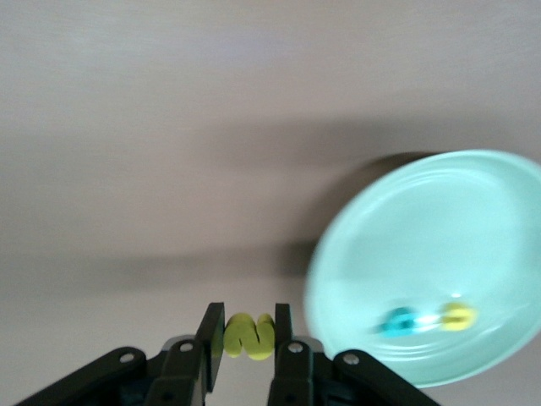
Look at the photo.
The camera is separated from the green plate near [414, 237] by 0.246 m.
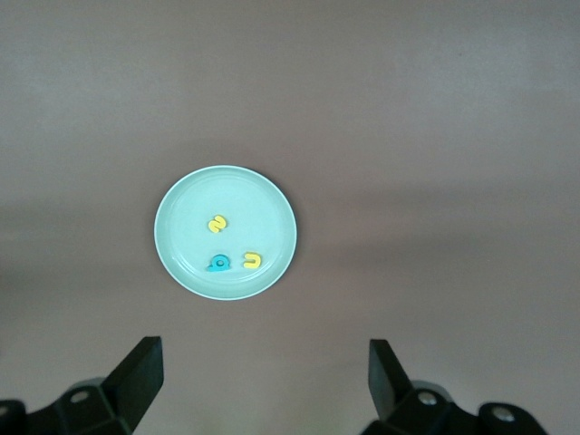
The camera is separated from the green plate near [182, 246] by 0.514 m.
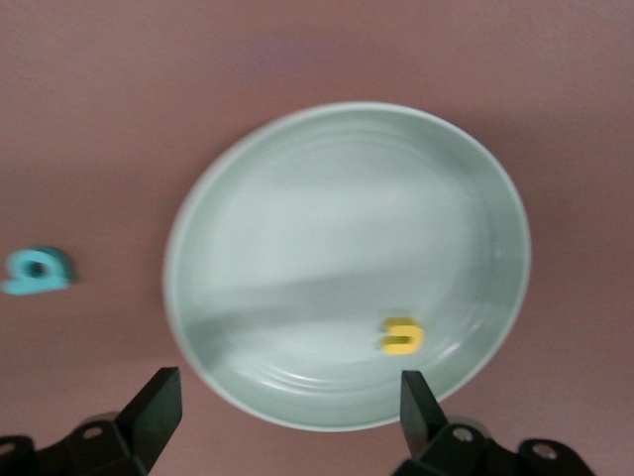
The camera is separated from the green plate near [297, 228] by 0.216 m.
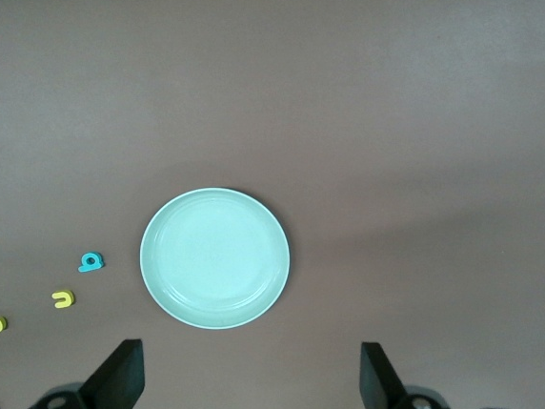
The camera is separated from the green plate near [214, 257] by 0.514 m.
